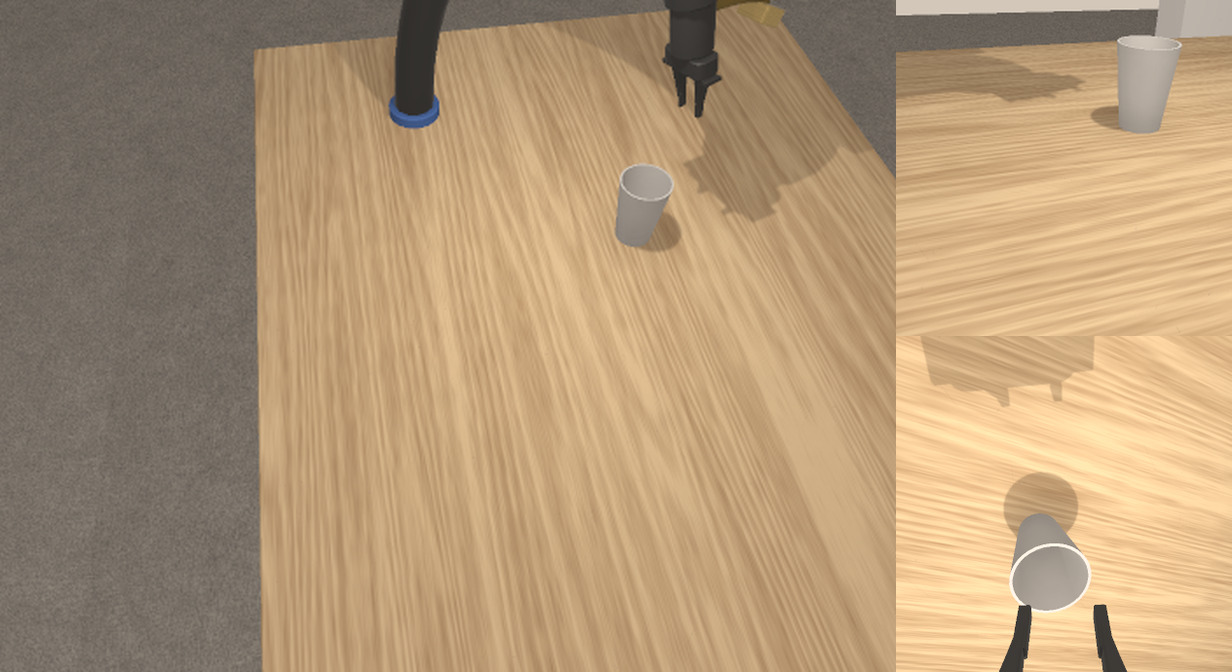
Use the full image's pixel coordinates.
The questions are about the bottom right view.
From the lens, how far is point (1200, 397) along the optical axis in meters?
0.321

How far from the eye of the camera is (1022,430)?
11.57 inches

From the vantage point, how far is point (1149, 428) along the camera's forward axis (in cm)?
32.1

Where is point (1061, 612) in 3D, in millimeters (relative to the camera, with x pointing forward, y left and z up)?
(382, 4, -170)

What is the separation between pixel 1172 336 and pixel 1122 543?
245mm

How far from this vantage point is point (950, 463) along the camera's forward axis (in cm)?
28.9

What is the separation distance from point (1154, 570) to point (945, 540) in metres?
0.304

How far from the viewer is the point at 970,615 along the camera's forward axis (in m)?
0.352

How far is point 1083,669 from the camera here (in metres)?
0.432

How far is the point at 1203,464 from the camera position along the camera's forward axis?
0.350 m

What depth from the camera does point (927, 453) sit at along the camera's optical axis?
282 mm

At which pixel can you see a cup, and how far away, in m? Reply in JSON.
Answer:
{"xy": [1047, 567], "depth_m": 0.305}

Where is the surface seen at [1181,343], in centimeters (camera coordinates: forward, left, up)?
(30.0, -12.6, 16.9)
